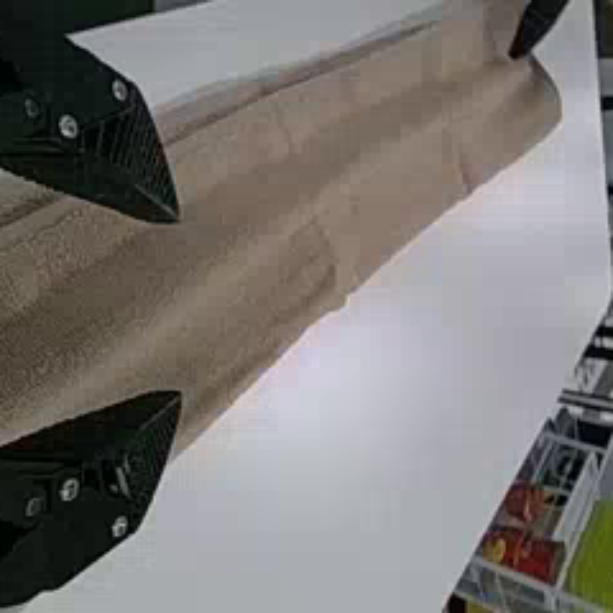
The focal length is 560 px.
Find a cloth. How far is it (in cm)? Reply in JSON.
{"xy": [90, 307], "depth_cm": 26.2}
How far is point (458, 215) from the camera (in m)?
0.560
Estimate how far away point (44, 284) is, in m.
0.249
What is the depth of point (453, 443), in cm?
58.8
